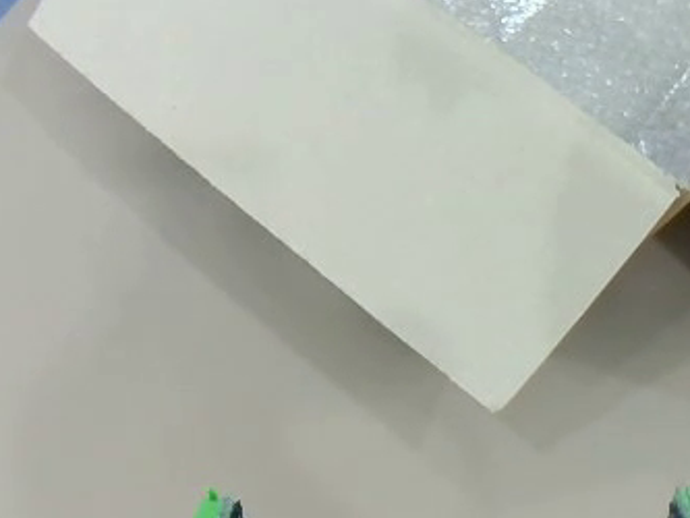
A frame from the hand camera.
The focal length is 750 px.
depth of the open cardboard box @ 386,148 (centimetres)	32.8
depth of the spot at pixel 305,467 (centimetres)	37.3
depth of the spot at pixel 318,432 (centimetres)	37.6
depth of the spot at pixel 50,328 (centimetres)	40.4
